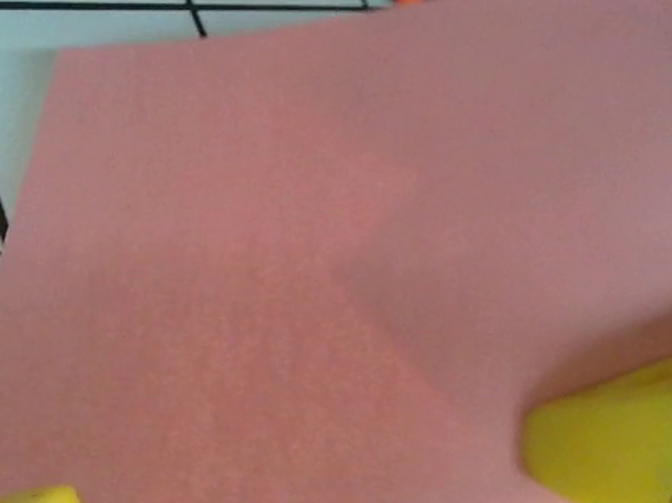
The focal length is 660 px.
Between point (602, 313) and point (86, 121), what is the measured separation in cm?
18.3

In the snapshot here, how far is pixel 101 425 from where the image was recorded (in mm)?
184

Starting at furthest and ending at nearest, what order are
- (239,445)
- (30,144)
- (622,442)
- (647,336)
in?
(30,144) > (239,445) > (647,336) > (622,442)

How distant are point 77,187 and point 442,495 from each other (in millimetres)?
155

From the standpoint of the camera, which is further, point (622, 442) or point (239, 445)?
point (239, 445)

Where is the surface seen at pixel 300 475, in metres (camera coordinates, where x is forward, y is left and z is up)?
(0.158, 0.009, -0.054)

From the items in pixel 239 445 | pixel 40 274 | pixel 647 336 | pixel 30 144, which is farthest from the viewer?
pixel 30 144

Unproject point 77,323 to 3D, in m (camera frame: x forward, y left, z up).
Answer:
(0.201, 0.077, -0.022)

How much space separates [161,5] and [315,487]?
0.22 meters

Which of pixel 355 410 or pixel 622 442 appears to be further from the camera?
pixel 355 410

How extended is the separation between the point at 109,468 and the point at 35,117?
132 mm

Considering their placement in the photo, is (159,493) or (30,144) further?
(30,144)

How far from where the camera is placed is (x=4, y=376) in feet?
0.64

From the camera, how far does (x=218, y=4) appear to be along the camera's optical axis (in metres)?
0.30

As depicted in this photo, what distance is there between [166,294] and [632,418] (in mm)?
131

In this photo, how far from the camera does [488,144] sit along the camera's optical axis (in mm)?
179

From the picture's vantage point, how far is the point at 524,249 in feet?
0.53

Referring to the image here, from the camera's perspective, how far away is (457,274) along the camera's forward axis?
16.6cm

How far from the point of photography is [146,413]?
0.18 metres

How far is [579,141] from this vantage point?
0.17 metres

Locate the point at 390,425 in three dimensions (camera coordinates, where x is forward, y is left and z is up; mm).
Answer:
(156, -13, -42)

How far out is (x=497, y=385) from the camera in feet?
0.50

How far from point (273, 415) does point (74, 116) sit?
0.452 feet
